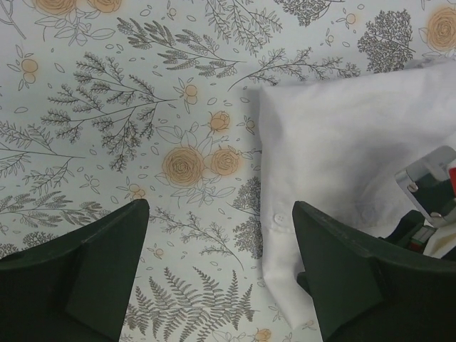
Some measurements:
how far in front of the tool tip is the white cloth at (338, 138), along the approach
In metres, please. Digits only.
Answer:
0.106
Relative to the hand, does the white cloth at (338, 138) fall on the left or right?
Answer:
right
